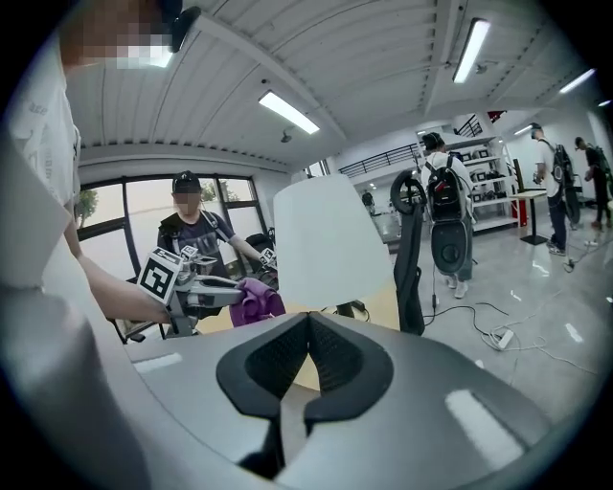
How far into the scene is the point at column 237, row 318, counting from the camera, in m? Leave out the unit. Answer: 0.243
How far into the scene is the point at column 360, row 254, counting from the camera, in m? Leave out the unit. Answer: 0.177
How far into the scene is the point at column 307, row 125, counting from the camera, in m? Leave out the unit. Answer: 1.878
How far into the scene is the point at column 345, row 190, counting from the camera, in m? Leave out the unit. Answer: 0.196
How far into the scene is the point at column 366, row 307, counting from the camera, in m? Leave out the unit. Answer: 0.422
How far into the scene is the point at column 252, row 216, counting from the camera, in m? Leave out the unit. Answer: 3.207
